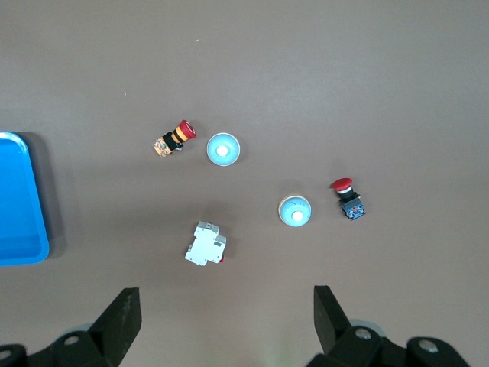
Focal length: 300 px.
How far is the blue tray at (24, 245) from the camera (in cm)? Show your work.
Actual span ≈ 24.5 cm
Edges: (24, 142), (24, 264)
Span in the image = 264 − 142 = 122 px
Depth = focal length × actual span ÷ span in the image = 300 × 24.5 ÷ 122 = 60.2 cm
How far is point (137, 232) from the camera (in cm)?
61.2
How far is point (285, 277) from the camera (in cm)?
63.5
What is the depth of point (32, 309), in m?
0.647
